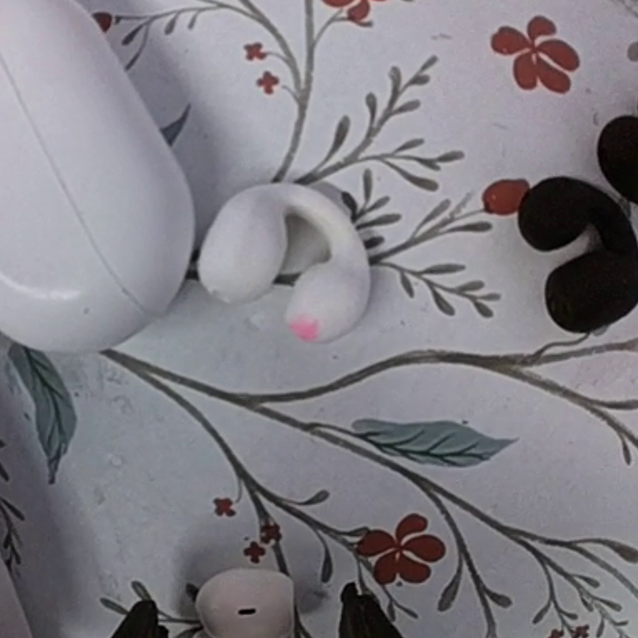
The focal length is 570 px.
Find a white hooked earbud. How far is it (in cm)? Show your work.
Position in the image: (245, 252)
Opposite edges: (215, 219), (369, 295)
Size in pixels = sqrt((369 - 215)**2 + (295 - 219)**2) = 172 px
Actual size ~ 2.6 cm
Depth = focal length * actual size / size in pixels = 570 * 2.6 / 172 = 8.6 cm
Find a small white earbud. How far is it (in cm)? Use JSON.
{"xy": [245, 605], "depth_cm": 8.8}
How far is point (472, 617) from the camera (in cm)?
9.6
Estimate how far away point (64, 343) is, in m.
0.084
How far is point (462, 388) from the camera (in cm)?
9.3
